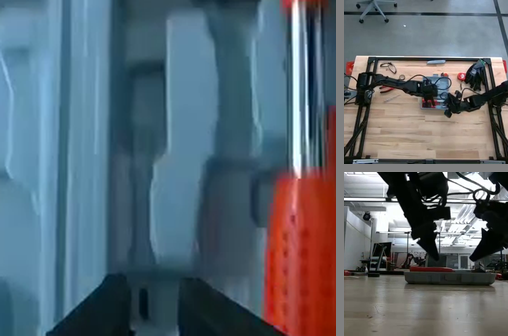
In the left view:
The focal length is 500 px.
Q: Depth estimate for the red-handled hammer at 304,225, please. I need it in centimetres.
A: Somewhere near 13.8 cm.
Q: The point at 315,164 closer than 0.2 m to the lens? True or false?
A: True.
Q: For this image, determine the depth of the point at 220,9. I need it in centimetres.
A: Roughly 17.3 cm.
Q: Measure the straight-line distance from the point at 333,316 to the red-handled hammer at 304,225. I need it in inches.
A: Somewhere around 1.0 in.
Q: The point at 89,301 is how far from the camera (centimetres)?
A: Approximately 8.9 cm.
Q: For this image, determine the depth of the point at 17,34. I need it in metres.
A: Somewhere near 0.182 m.
